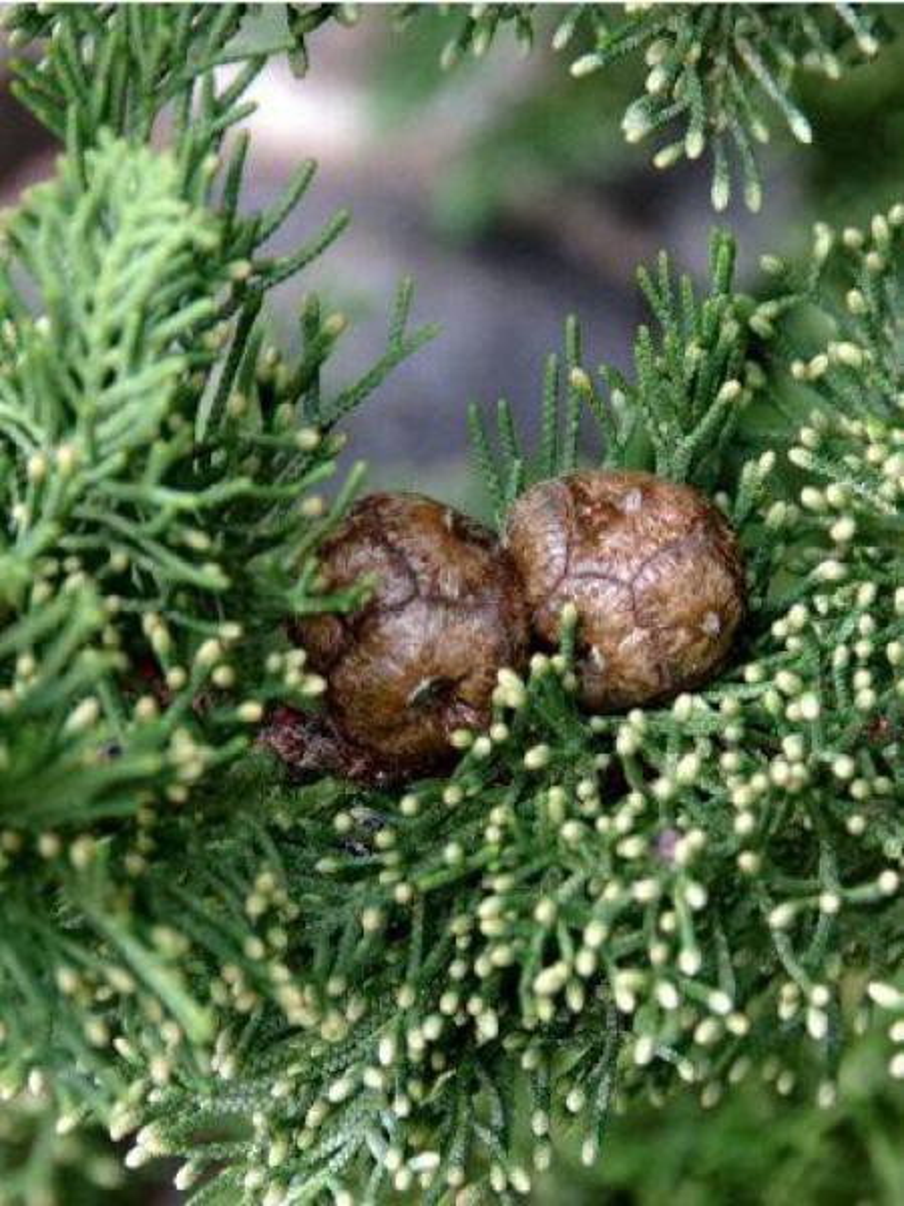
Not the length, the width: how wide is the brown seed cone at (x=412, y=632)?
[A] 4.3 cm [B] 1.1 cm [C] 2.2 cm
C
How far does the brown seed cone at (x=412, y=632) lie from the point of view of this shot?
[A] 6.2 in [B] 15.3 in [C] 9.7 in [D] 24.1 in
C
